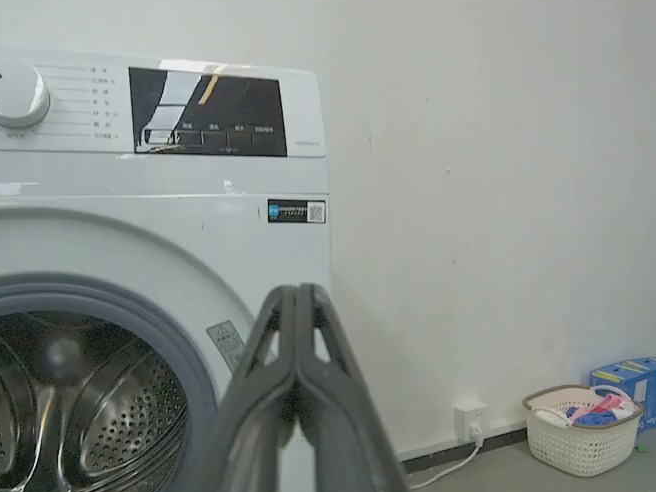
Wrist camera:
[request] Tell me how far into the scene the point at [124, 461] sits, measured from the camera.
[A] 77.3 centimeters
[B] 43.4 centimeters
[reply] A
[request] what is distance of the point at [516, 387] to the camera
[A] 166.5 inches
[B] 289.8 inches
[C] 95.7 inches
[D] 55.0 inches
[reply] D
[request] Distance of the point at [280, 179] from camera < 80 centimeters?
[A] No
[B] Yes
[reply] B
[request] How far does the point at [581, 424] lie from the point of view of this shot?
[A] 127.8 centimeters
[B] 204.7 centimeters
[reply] A
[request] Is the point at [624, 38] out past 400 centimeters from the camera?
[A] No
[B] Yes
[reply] A
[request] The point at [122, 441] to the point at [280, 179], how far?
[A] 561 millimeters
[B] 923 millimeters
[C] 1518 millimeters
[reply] A
